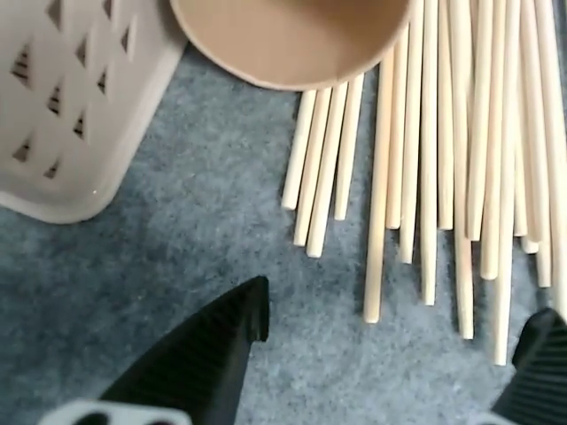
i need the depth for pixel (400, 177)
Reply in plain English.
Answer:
Pixel (400, 177) lies at roughly 15.2 cm from the camera.
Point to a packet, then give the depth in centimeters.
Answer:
I don't see any packet in this image.
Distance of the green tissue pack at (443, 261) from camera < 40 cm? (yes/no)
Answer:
I can't answer that: there isn't a green tissue pack in the photo.
